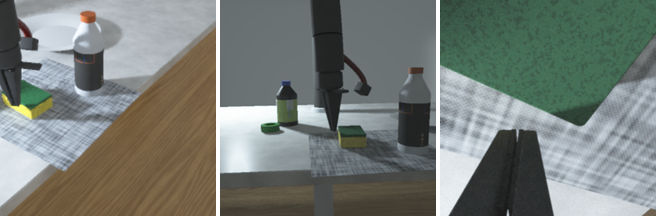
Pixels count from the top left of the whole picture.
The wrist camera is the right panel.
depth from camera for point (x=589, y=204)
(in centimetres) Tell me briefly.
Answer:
The range from the camera to point (x=589, y=204) is 18.9 centimetres.
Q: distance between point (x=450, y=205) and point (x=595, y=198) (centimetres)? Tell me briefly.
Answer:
The real-world distance between point (x=450, y=205) and point (x=595, y=198) is approximately 11.2 centimetres.
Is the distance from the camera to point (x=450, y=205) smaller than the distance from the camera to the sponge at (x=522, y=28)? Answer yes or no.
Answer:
No
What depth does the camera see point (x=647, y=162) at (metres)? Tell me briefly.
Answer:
Seen from the camera, point (x=647, y=162) lies at a depth of 0.164 metres.
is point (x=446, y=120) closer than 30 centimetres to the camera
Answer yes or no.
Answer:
Yes
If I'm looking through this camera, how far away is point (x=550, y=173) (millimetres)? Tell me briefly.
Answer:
The depth of point (x=550, y=173) is 168 millimetres.
